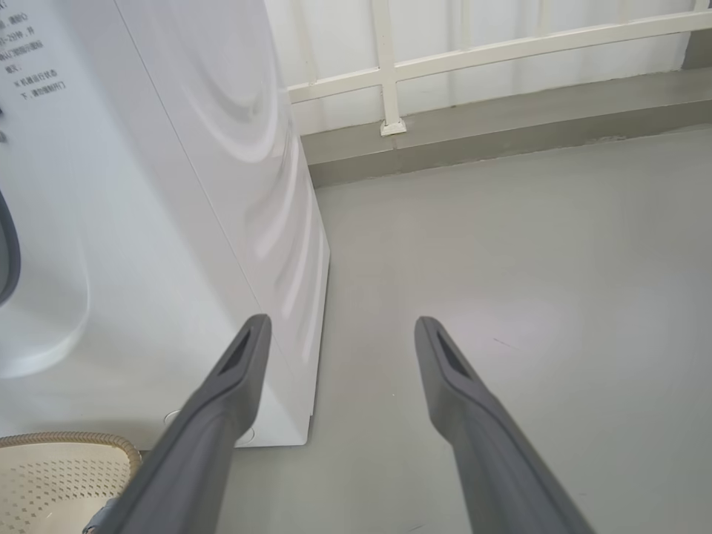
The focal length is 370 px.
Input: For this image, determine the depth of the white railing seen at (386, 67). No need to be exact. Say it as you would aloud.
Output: Thirty-seven inches.
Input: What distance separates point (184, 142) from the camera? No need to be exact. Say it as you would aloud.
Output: Ten inches.
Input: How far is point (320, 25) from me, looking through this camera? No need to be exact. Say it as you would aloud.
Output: Thirty-six inches.
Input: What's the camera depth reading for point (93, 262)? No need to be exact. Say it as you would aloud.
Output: Ten inches.
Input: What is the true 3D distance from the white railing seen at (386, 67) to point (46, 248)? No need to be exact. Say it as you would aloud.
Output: Thirty-five inches.
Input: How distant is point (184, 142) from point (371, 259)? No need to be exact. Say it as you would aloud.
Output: Twenty-one inches.
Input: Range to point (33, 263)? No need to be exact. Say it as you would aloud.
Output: Eleven inches.
